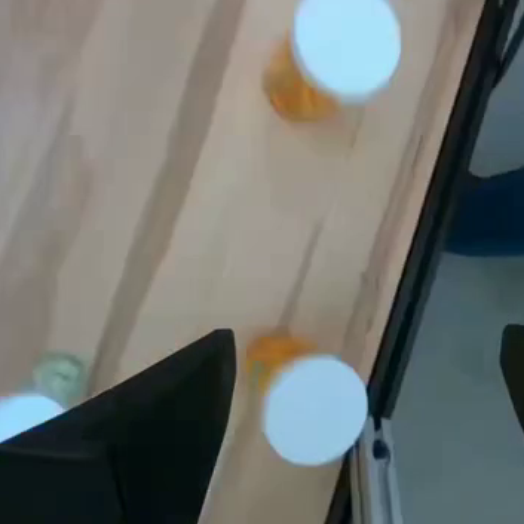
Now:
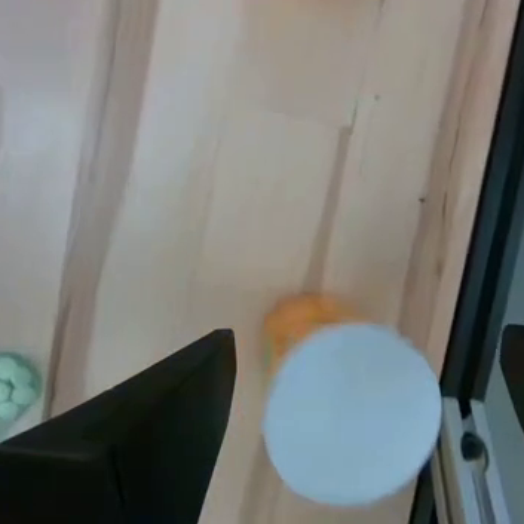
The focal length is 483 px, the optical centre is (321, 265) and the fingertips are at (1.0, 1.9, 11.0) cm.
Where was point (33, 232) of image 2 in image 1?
[97, 273]
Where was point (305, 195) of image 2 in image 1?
[286, 265]
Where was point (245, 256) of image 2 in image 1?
[241, 302]
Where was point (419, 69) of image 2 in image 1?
[369, 193]
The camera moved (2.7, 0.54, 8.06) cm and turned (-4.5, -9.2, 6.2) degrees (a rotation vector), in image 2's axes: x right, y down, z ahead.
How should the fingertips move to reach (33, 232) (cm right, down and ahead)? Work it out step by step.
In image 1: (97, 273)
Lens distortion: small
With the camera's turn undone = (97, 273) rotated by (4.5, 9.2, -6.2) degrees = (185, 254)
Disparity in x = 185 - 33 = 152 px
Pixels from centre = 185 - 321 = -136 px
Depth = (focal length * move right - pixels from centre * move ahead) / disparity = (483 * 2.7 - (-136) * 8.06) / 152 = (1304.1 - (-1096.16)) / 152 = 2400.26 / 152 = 15.8 cm
Right of the camera: about -9.6 cm
Down from the camera: about -1.1 cm
Offset = (right, down, depth) - fingertips = (-9.6, -1.1, 15.8) - (1.0, 1.9, 11.0) = (-10.6, -3.0, 4.8) cm
Is that point where the fingertips would close? no
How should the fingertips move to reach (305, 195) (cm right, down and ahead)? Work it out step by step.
In image 1: (286, 265)
Lens distortion: small
With the camera's turn undone = (286, 265) rotated by (4.5, 9.2, -6.2) degrees = (362, 227)
Disparity in x = 362 - 305 = 57 px
Pixels from centre = 362 - 321 = 41 px
Depth = (focal length * move right - pixels from centre * move ahead) / disparity = (483 * 2.7 - 41 * 8.06) / 57 = (1304.1 - 330.46) / 57 = 973.64 / 57 = 17.1 cm
Right of the camera = (x - centre x) * depth / focal length = (305 - 321) * 17.1 / 483 = -0.6 cm
Down from the camera = (y - centre y) * depth / focal length = (195 - 265) * 17.1 / 483 = -2.5 cm
Offset = (right, down, depth) - fingertips = (-0.6, -2.5, 17.1) - (1.0, 1.9, 11.0) = (-1.6, -4.4, 6.1) cm
Is that point where the fingertips would close? no
